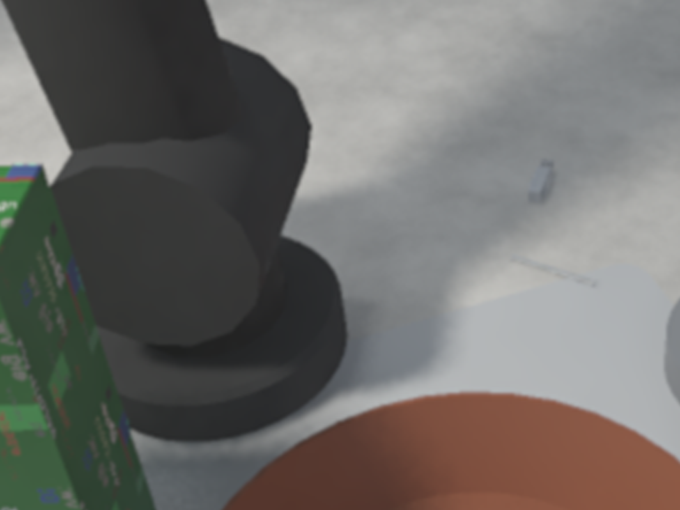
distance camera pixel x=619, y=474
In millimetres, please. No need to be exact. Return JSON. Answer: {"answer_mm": 524}
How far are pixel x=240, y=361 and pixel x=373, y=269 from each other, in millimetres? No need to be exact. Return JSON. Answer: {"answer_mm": 131}
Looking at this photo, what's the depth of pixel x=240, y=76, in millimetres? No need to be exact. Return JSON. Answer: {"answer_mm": 582}
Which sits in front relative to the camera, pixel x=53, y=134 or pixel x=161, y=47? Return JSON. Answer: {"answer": "pixel x=161, y=47"}
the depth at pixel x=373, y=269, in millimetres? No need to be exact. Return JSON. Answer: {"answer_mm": 703}
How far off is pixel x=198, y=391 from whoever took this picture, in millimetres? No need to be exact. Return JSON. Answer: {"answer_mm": 590}
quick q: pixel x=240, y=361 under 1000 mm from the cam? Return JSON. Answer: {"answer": true}
